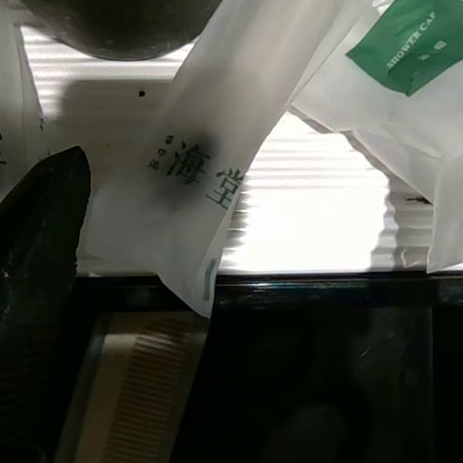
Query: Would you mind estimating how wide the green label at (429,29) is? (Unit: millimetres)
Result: 29 millimetres, roughly.
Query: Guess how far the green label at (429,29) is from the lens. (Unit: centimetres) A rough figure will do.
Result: It's about 15 centimetres away.
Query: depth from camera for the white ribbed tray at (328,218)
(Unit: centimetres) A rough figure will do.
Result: About 16 centimetres from the camera.
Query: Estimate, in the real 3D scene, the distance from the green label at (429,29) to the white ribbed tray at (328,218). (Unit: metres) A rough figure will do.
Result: They're about 0.06 metres apart.
